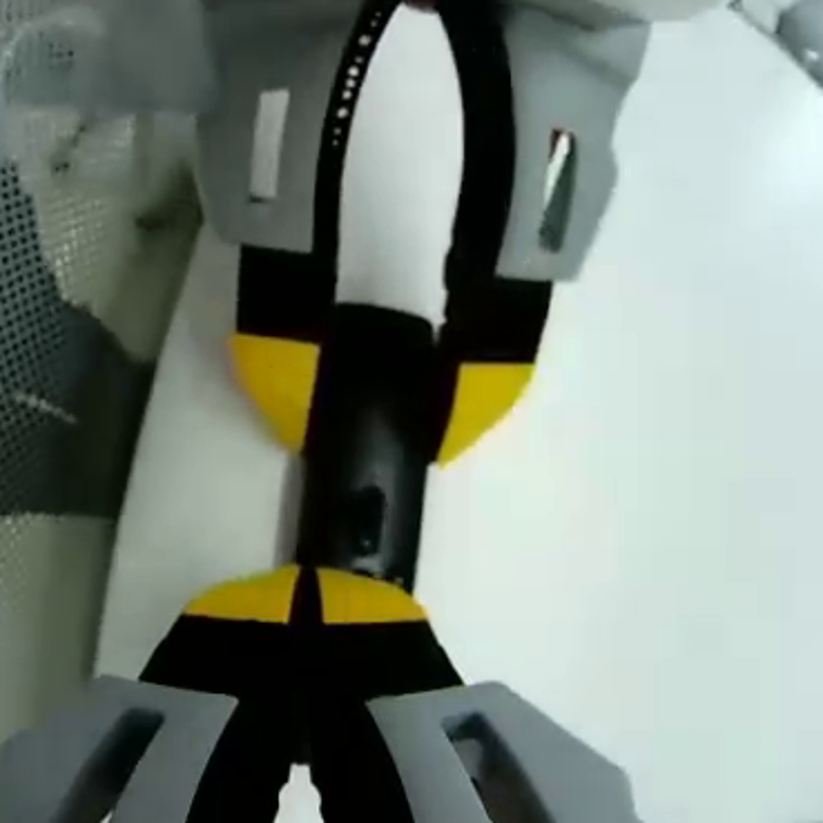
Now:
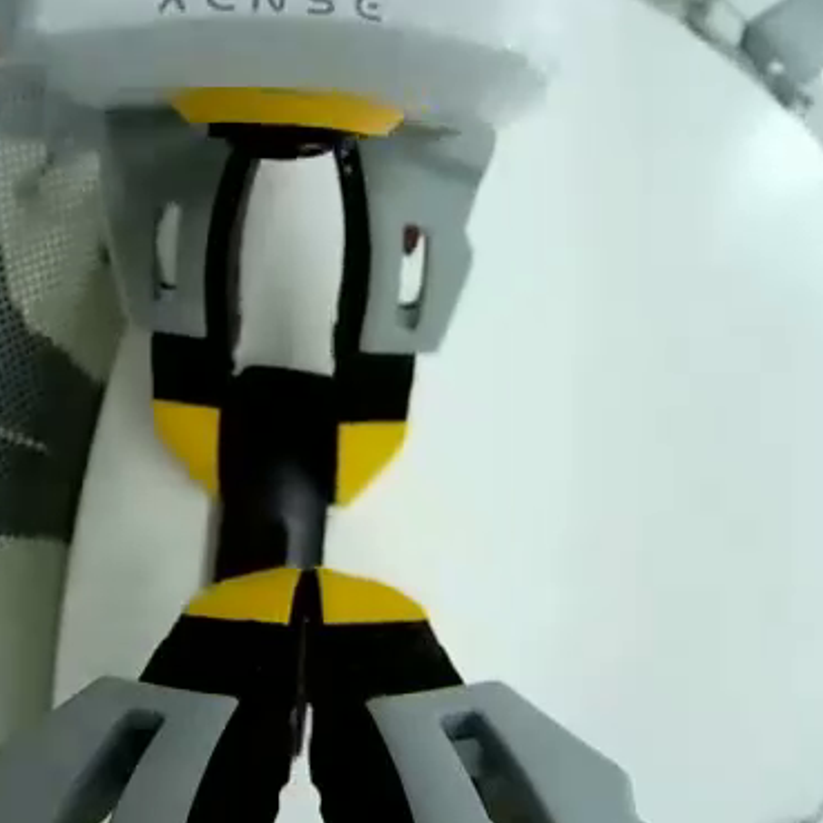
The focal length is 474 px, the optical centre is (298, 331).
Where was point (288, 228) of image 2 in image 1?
[368, 167]
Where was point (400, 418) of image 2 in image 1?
[527, 360]
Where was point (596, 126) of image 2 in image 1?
[662, 91]
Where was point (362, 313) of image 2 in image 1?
[502, 225]
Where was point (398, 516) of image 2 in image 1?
[489, 482]
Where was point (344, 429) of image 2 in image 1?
[465, 370]
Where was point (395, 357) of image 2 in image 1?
[532, 285]
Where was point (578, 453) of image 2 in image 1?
[664, 420]
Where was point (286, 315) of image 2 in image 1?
[370, 257]
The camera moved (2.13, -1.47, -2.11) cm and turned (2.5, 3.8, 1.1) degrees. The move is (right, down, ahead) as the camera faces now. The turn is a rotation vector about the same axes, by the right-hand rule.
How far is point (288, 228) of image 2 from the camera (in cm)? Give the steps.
In image 1: (368, 167)
Lens distortion: too large to triangulate
Depth by eye ≈ 22.5 cm
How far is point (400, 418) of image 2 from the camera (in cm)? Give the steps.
In image 1: (527, 360)
Lens distortion: too large to triangulate
Depth by eye ≈ 14.1 cm
